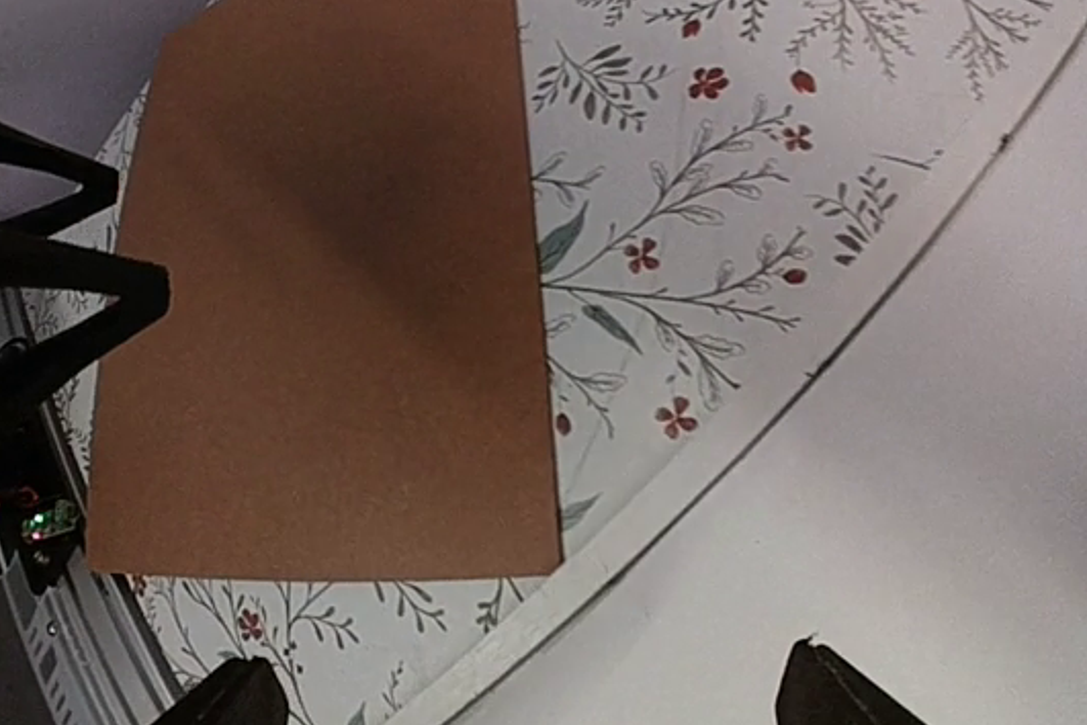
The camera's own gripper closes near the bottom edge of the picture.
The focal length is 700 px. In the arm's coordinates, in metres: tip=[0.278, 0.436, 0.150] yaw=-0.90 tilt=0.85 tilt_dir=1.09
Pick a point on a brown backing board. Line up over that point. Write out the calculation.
Brown backing board: pixel (330, 414)
Going straight down, the gripper lands at: (701, 614)
Offset right in the picture: about -0.154 m
Offset up in the picture: about 0.084 m
Picture right, in the arm's axes = (cos(yaw), sin(yaw)) = (cos(-0.90), sin(-0.90)) = (0.622, -0.783)
Picture up, in the arm's axes = (-sin(yaw), cos(yaw)) = (0.783, 0.622)
Move = offset right * picture right + offset up * picture up = -0.154 * (0.622, -0.783) + 0.084 * (0.783, 0.622) = (-0.030, 0.173) m
Target = tip + move = (0.278, 0.436) + (-0.030, 0.173) = (0.248, 0.609) m
Length of the move = sqrt((-0.030)^2 + 0.173^2) = 0.176 m
Already lined up (within 0.02 m)? 0.176 >= 0.02, so no
